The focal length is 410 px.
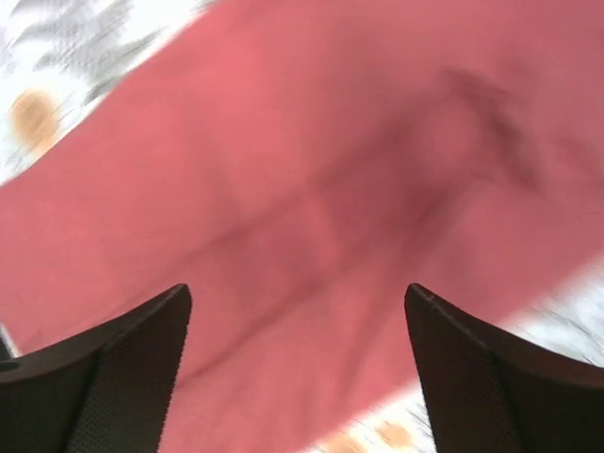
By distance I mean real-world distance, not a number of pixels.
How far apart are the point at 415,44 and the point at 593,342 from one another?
8.02 inches

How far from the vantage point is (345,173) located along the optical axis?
252 millimetres

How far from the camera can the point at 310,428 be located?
0.282 m

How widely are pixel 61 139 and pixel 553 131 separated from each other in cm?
31.8

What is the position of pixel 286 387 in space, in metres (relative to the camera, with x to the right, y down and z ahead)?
(-0.011, 0.112, 0.281)

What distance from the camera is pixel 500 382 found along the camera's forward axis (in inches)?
3.08

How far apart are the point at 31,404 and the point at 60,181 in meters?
0.276

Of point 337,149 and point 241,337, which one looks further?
point 241,337

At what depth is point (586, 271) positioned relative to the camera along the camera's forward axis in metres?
0.236

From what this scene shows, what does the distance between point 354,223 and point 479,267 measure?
0.078 m

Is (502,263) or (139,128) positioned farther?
(139,128)

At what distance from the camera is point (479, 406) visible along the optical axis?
8.7 centimetres

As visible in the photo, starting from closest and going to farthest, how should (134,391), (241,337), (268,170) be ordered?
(134,391), (268,170), (241,337)

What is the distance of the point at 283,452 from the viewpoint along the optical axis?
0.288 meters

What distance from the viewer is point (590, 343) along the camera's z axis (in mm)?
242

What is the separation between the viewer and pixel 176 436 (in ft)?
0.998

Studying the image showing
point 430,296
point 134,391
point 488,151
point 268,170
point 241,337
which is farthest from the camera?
point 241,337

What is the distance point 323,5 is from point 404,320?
0.191 metres

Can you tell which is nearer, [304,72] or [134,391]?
[134,391]

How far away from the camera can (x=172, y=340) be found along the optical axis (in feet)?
0.418

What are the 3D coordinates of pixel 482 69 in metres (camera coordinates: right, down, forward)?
(0.096, -0.083, 0.220)

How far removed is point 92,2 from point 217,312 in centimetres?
22.3

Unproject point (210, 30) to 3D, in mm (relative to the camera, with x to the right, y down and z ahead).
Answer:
(-56, -121, 256)
